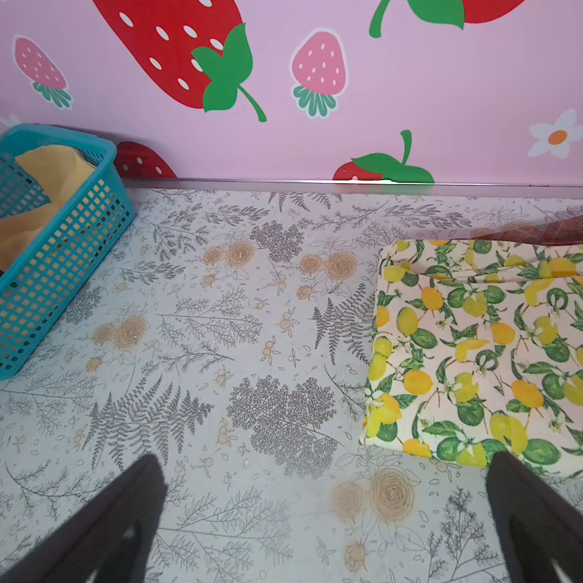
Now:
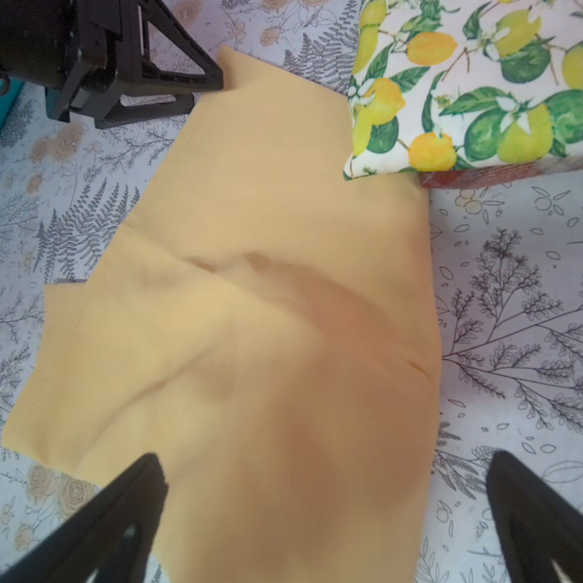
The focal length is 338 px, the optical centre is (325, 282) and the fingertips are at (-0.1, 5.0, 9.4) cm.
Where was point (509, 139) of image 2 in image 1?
[462, 456]
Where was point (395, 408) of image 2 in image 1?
out of view
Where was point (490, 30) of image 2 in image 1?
[451, 381]
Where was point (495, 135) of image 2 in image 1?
[454, 452]
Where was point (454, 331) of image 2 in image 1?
[429, 567]
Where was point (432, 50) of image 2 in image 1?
[418, 384]
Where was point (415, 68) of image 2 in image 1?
[408, 394]
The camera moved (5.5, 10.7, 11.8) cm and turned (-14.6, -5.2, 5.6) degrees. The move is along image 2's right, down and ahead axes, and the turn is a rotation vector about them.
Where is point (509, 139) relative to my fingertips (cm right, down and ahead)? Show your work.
In image 1: (462, 456)
Lens distortion: small, but non-square pixels can throw off triangulation
Estimated depth ≈ 15.4 cm
Right of the camera ≈ 8.4 cm
Down from the camera ≈ -6.1 cm
Offset = (right, down, depth) − fingertips = (8.4, -6.1, 15.4) − (-0.1, 5.0, 9.4) = (8.5, -11.1, 6.0) cm
Between the fingers? no
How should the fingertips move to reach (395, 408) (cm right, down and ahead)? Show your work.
In image 1: out of view, so can't triangulate
Estimated depth ≈ 18.5 cm
Right of the camera ≈ 3.8 cm
Down from the camera ≈ 6.5 cm
Offset = (right, down, depth) − fingertips = (3.8, 6.5, 18.5) − (-0.1, 5.0, 9.4) = (3.9, 1.5, 9.1) cm
Between the fingers? no
